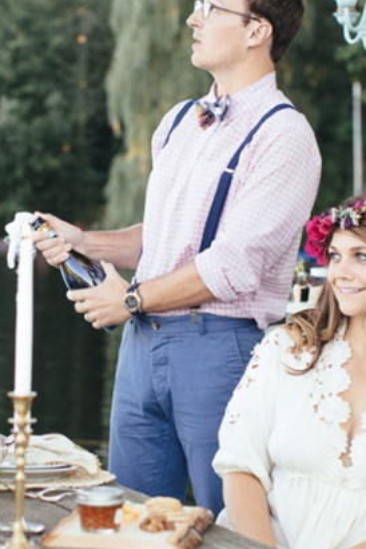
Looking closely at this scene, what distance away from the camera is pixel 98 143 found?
30.9 meters

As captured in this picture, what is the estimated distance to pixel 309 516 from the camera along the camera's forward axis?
2.15 meters

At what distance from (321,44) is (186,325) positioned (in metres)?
21.0

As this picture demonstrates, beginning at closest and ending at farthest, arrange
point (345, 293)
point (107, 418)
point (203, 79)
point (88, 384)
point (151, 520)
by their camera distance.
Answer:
1. point (151, 520)
2. point (345, 293)
3. point (107, 418)
4. point (88, 384)
5. point (203, 79)

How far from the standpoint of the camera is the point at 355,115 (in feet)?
69.5

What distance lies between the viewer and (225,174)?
2442mm

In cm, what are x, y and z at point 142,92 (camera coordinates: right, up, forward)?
(-63, 282, 1869)

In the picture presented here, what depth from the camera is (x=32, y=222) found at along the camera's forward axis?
8.07 feet

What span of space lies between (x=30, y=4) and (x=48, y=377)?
21.2 meters

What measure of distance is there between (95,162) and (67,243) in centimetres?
2877

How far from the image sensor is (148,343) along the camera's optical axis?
2479 mm

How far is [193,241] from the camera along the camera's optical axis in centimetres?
246

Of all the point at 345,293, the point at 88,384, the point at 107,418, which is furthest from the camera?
the point at 88,384

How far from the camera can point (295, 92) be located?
2070 centimetres

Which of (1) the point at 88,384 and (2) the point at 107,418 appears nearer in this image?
(2) the point at 107,418

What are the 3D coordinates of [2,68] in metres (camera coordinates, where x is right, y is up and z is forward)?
(-4.41, 5.01, 29.26)

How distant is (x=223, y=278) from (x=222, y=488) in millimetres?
436

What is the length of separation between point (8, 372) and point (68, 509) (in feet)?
27.3

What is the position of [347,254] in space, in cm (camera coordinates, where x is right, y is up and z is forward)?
(30, 4, 222)

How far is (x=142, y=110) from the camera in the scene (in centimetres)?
1883

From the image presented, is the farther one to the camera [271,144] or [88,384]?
[88,384]

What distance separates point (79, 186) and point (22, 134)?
6.74 feet

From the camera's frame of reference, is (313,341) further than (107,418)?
No
